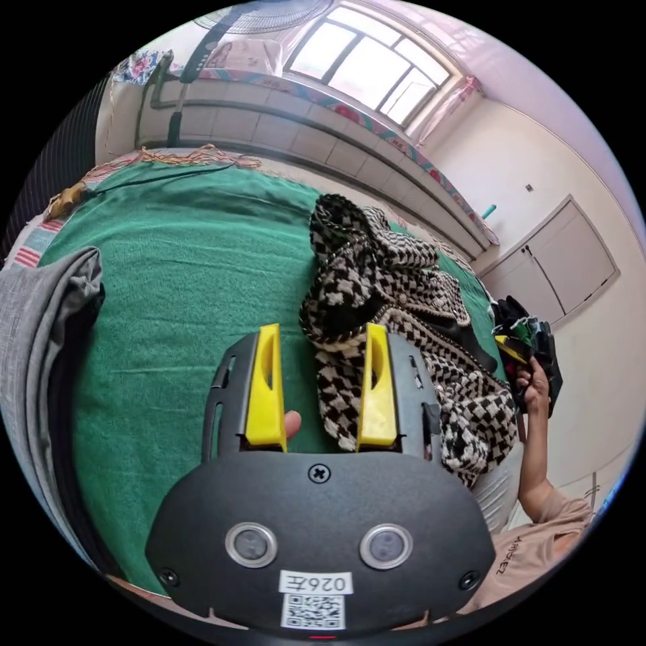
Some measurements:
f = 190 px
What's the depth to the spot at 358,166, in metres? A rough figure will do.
approximately 1.00 metres
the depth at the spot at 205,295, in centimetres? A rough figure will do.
approximately 22 centimetres
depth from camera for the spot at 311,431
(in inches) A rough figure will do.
approximately 8 inches
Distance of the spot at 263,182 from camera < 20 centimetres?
nope
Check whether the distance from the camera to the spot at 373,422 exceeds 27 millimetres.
yep
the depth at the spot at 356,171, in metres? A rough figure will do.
approximately 1.04 metres
